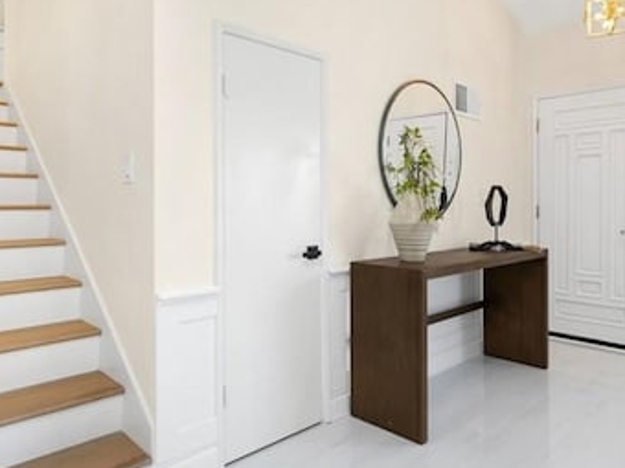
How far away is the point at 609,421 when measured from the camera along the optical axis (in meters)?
2.95

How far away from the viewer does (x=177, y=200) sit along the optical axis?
2.07 metres

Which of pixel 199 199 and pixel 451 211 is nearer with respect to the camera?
pixel 199 199

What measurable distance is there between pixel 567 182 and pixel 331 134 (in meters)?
2.67

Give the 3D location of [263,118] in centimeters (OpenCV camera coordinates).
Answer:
(-24, -57, 240)

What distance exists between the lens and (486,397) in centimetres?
326

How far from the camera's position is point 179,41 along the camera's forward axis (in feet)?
6.68

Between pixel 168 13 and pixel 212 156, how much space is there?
0.62m

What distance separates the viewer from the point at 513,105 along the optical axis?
461cm

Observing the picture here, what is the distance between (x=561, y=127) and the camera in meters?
4.47

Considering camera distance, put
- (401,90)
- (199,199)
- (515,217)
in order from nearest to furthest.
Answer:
(199,199) → (401,90) → (515,217)

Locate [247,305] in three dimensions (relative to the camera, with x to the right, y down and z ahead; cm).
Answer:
(-32, 33, 237)

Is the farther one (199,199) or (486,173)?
(486,173)

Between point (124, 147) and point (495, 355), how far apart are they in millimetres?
3224

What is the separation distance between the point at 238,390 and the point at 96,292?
0.81 metres

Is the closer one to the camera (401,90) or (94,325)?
(94,325)

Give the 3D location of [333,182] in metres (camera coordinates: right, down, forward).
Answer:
(0.11, -0.30, 2.83)

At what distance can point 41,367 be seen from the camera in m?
2.11

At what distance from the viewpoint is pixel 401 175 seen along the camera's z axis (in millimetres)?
3206

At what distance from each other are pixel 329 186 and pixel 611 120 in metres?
2.81

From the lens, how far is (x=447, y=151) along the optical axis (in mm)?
3692

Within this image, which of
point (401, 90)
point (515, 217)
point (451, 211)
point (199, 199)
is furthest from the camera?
point (515, 217)

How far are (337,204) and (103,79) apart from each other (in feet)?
4.56
